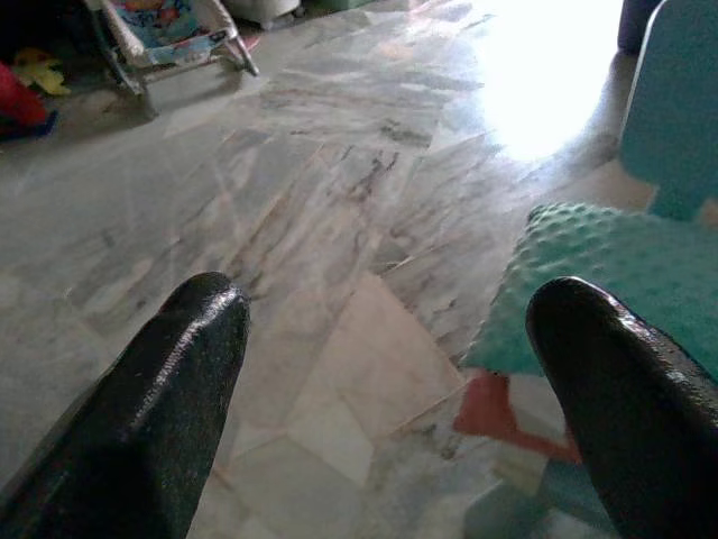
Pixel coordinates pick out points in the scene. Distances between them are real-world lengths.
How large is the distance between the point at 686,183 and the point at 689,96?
92mm

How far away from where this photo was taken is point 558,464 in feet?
1.55

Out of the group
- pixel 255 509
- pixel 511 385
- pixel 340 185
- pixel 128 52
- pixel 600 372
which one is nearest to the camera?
pixel 600 372

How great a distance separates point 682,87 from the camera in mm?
448

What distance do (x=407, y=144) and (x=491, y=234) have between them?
0.45 metres

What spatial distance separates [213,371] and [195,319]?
1.1 cm

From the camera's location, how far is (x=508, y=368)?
0.43 metres

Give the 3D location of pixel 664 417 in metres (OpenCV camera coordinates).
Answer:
(0.042, 0.021, 0.063)

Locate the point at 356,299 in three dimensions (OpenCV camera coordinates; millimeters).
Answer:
(-13, 69, 1024)

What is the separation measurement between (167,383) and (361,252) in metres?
1.06

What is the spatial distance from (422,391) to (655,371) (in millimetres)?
841

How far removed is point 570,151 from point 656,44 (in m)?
0.97

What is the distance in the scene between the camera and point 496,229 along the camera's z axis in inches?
45.13

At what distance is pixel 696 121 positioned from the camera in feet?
1.50

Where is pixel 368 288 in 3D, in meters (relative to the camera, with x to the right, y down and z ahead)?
(0.015, 0.044, 1.045)

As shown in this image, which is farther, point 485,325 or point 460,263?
point 460,263

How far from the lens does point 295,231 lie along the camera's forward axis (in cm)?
118.2

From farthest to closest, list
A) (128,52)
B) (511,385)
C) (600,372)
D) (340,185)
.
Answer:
(128,52)
(340,185)
(511,385)
(600,372)

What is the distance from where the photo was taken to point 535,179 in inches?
49.93

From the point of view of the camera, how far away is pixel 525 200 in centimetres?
121.1

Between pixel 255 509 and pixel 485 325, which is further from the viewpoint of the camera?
pixel 255 509

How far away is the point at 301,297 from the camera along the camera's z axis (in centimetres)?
103.8

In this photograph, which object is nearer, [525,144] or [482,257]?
[482,257]
